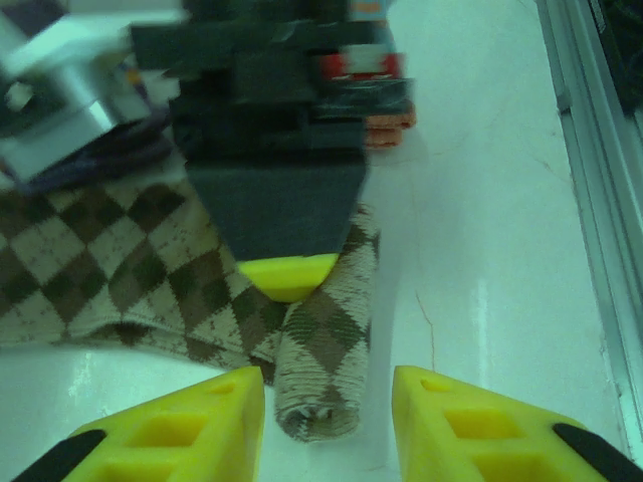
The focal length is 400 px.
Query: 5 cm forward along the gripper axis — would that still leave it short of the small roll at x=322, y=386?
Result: No.
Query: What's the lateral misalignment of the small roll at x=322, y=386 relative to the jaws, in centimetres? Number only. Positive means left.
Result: +0.2
